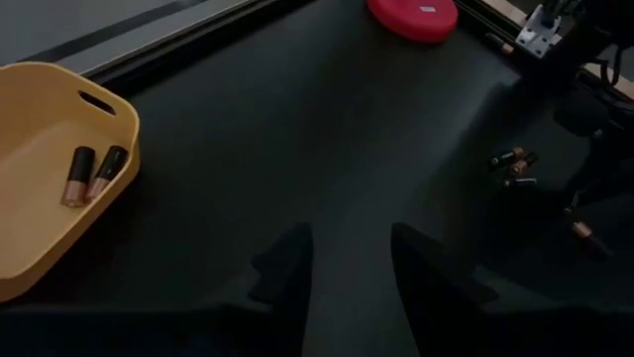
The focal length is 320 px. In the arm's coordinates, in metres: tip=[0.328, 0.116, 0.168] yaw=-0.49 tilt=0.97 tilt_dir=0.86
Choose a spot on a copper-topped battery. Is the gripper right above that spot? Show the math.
Copper-topped battery: pixel (73, 196)
Where the gripper would land: (268, 324)
Error right in the image ≈ -0.156 m
Error up in the image ≈ 0.079 m
Image right, in the arm's axes = (cos(yaw), sin(yaw)) = (cos(-0.49), sin(-0.49)) = (0.882, -0.471)
Image up, in the arm's axes = (-sin(yaw), cos(yaw)) = (0.471, 0.882)
Move = error right · image right + error up · image up = -0.156 · (0.882, -0.471) + 0.079 · (0.471, 0.882) = (-0.100, 0.143) m
Goal = tip + move = (0.328, 0.116) + (-0.100, 0.143) = (0.228, 0.259) m
Distance to move = √((-0.100)² + 0.143²) = 0.174 m
Lined up (within 0.02 m)? 0.174 ≥ 0.02, so no
